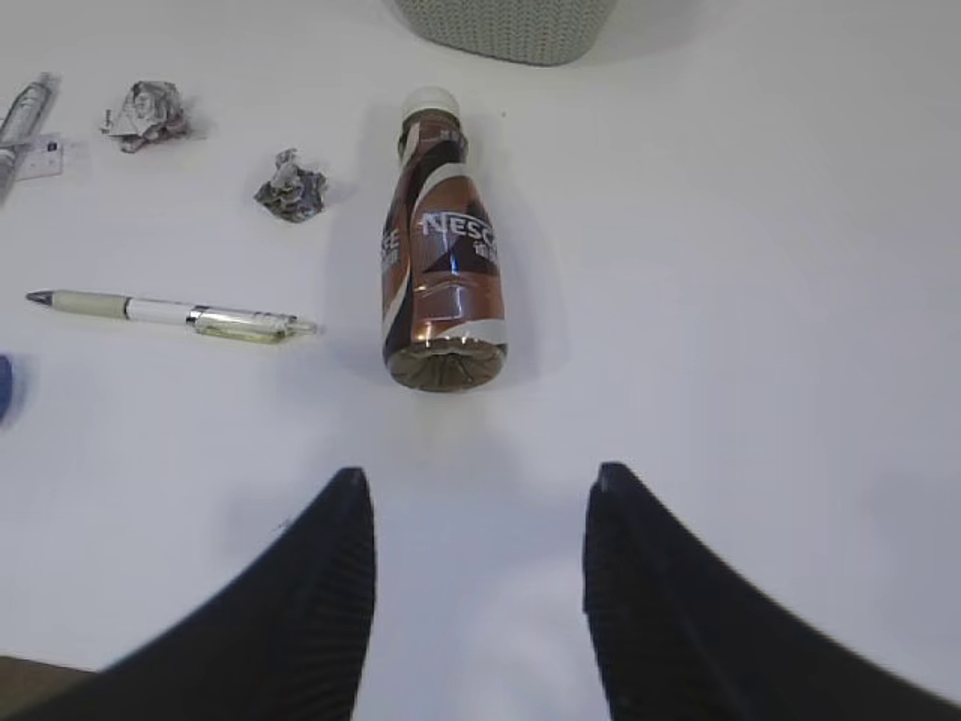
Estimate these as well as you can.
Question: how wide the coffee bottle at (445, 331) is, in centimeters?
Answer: 5.5cm, roughly.

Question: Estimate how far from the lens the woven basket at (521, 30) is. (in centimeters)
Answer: Roughly 42.3cm.

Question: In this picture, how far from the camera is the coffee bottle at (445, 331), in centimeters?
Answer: I'd say 31.9cm.

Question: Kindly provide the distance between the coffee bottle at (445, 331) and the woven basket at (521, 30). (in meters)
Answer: My estimate is 0.204m.

